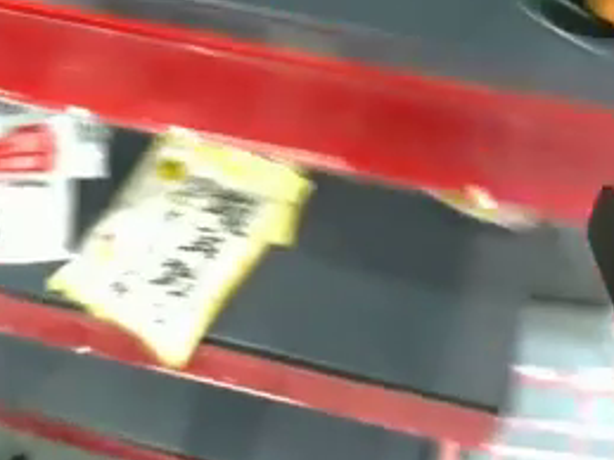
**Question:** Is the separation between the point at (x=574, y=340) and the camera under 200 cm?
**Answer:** yes

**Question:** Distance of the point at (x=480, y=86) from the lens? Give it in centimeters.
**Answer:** 23.4 cm

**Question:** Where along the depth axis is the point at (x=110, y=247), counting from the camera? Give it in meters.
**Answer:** 0.620 m

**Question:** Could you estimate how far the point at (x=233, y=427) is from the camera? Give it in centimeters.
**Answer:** 97.4 cm

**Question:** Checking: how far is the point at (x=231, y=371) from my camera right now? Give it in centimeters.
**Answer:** 62.2 cm

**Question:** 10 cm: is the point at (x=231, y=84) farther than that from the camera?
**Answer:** yes

